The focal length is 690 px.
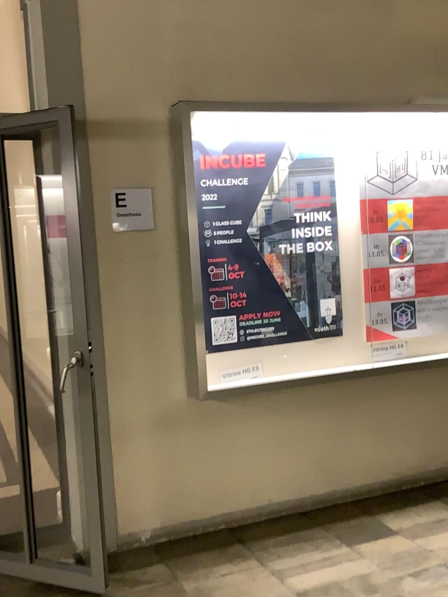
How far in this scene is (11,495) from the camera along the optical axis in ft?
11.0

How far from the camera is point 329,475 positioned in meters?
3.97

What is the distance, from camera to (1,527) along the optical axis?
3.34m

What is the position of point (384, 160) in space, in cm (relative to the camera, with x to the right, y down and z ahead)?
(91, -78, 394)

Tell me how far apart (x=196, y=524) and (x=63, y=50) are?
8.10 ft

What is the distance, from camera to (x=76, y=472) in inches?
118

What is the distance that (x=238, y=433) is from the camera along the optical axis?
12.2 ft

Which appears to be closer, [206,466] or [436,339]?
[206,466]

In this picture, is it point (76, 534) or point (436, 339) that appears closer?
point (76, 534)

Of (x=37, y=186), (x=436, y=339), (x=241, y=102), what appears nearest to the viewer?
(x=37, y=186)

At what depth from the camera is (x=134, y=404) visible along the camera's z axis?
3.50 metres

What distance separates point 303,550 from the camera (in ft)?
11.2

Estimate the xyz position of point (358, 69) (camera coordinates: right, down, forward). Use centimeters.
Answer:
(75, -128, 388)

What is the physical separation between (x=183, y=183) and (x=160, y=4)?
89cm

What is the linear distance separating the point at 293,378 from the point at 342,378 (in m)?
0.35

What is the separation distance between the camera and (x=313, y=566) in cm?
322

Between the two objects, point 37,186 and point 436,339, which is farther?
point 436,339

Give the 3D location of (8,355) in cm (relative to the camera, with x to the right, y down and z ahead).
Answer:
(-105, 28, 333)

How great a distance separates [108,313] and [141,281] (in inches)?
9.2

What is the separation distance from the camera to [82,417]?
2.96 meters

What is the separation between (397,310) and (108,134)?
1.91m

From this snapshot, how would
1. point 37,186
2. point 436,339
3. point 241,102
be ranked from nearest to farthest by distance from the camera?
point 37,186 → point 241,102 → point 436,339

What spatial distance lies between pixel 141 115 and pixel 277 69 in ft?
2.65
